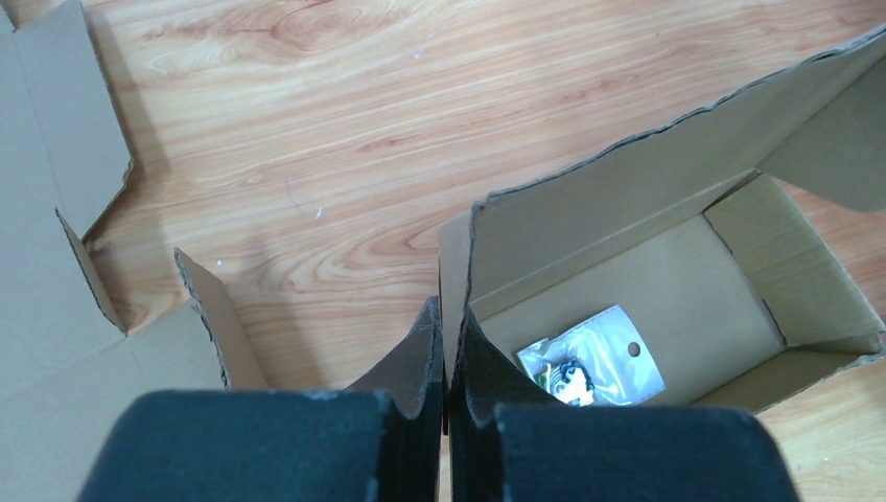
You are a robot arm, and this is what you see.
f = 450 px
Which way, left or right, is the correct direction to pan the camera to centre the small white packet at [591, 366]?
Answer: right
If you cut the photo in half but wanted to keep the small white packet at [591, 366], which half would you throw away, left or right?
Answer: left
